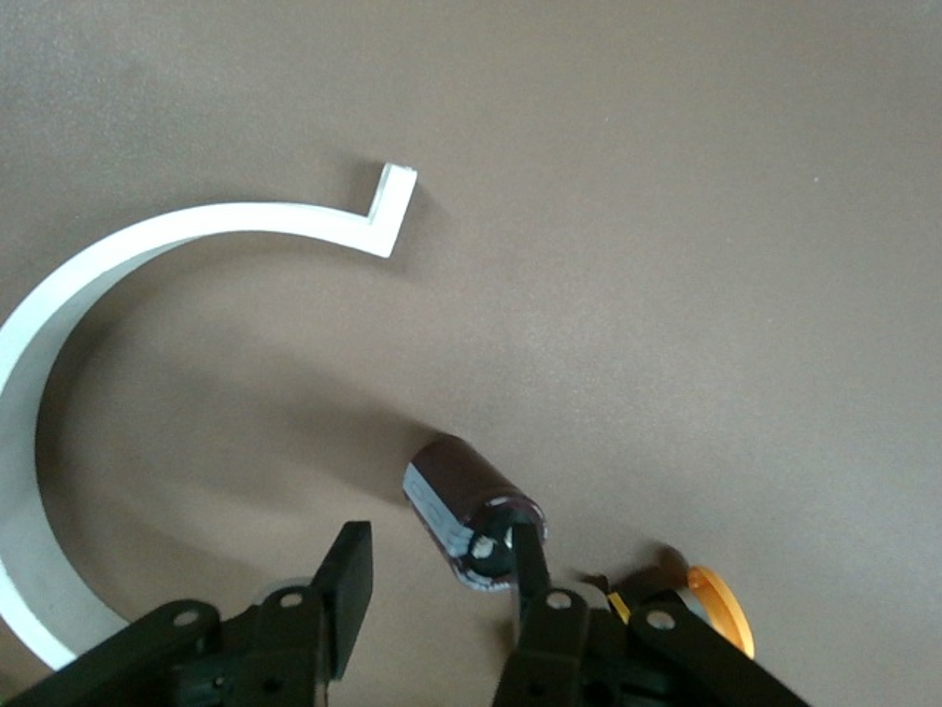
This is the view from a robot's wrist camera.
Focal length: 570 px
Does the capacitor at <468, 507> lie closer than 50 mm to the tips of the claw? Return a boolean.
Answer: True
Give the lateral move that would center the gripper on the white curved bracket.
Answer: 108 mm left
